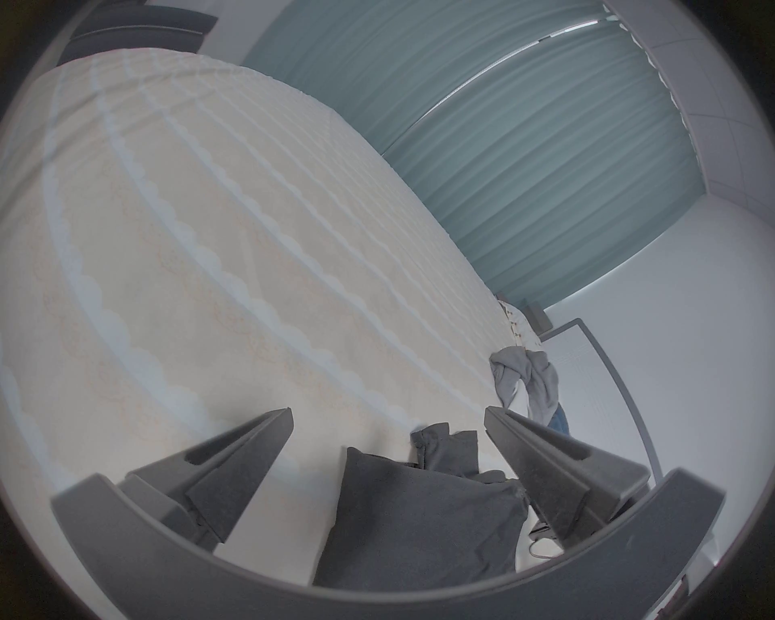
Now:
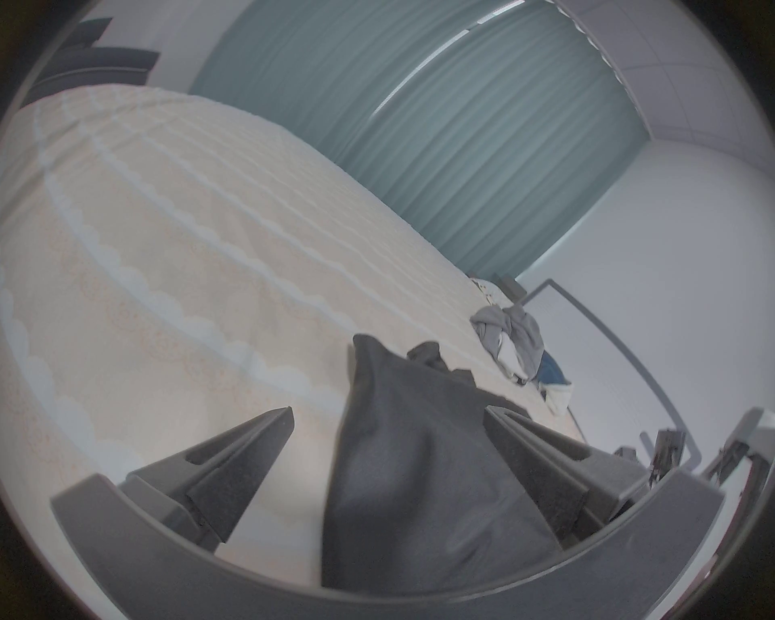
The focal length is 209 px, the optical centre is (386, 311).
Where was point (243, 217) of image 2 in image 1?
[255, 233]
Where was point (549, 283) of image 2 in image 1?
[577, 323]
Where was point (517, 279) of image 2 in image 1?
[546, 310]
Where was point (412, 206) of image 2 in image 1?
[455, 213]
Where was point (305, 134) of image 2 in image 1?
[357, 120]
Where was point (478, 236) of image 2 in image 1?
[516, 258]
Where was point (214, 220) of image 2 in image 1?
[219, 238]
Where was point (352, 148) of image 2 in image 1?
[403, 143]
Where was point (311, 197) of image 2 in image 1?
[346, 202]
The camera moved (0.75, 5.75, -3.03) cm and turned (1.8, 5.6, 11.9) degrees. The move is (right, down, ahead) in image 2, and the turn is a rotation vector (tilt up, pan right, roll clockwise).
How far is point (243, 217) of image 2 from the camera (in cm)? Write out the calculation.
Match in image 1: (255, 233)
Lens distortion: too large to triangulate
Estimated depth ≈ 17.3 cm
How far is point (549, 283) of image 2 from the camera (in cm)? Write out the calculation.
Match in image 1: (577, 323)
Lens distortion: too large to triangulate
Estimated depth ≈ 128.8 cm
